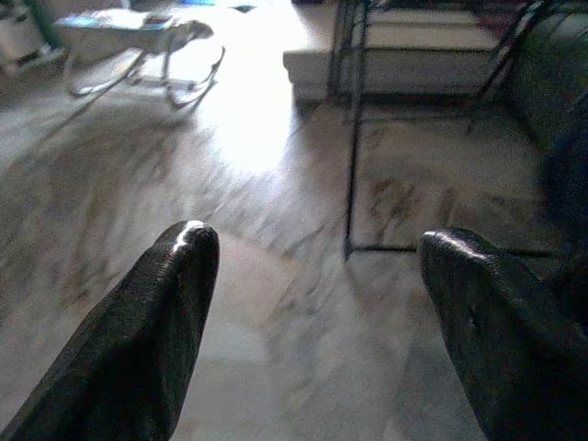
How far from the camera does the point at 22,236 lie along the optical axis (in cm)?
94.3

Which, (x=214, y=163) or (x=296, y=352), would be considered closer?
(x=296, y=352)

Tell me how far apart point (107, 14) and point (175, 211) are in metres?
0.857

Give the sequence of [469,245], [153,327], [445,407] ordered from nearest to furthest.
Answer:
[153,327], [469,245], [445,407]

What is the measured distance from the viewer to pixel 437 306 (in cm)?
9.2

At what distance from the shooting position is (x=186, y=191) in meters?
1.069

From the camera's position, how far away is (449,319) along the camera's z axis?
0.085 m

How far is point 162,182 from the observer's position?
109.6 centimetres

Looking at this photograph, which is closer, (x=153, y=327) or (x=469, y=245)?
(x=153, y=327)

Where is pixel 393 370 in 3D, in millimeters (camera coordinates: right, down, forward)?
(191, 292, 735)

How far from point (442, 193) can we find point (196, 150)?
0.786m

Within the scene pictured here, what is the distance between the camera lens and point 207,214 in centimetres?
100.4

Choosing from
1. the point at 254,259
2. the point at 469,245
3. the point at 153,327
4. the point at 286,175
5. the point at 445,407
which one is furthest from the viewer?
the point at 286,175

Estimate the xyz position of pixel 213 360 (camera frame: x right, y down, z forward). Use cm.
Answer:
(-16.8, 27.3, 73.8)

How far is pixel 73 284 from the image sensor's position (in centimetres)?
85.4

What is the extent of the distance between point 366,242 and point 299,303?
24.8 centimetres

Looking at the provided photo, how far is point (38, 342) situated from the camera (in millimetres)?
776

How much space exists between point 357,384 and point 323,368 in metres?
0.071

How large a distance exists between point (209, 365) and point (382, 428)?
0.344 metres

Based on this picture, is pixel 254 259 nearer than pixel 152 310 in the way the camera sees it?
No

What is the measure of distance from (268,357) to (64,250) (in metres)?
0.587

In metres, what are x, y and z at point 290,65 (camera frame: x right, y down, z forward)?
(-0.025, -0.585, 1.356)

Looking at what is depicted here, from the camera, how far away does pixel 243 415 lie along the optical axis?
668mm
